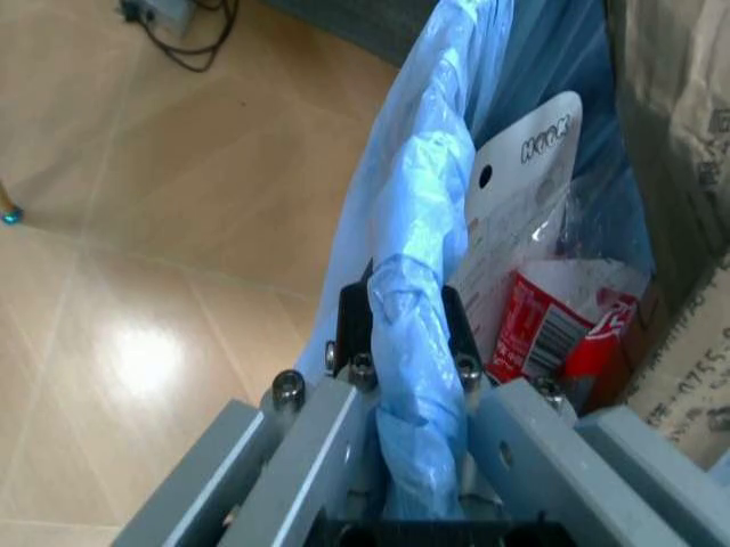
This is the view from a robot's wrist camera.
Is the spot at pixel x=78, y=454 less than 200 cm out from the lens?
yes
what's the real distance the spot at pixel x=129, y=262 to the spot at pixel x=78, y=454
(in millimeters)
Around 299 mm.
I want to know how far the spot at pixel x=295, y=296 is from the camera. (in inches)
Looks like 35.8 in.
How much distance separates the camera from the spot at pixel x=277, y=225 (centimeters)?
Roughly 93.4 cm from the viewpoint.
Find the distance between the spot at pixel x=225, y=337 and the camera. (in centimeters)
The camera is 84.0 cm from the spot at pixel x=225, y=337.
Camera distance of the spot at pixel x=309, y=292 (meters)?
I'd estimate 0.922 m.
